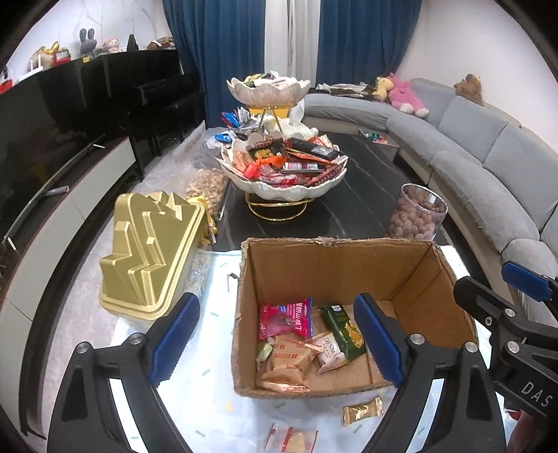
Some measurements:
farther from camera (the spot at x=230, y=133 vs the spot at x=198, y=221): The spot at x=230, y=133.
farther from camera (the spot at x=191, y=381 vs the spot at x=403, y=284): The spot at x=403, y=284.
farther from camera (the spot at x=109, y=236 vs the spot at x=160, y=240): The spot at x=109, y=236.
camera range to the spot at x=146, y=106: 117 cm.
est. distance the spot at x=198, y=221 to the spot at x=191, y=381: 24 cm.
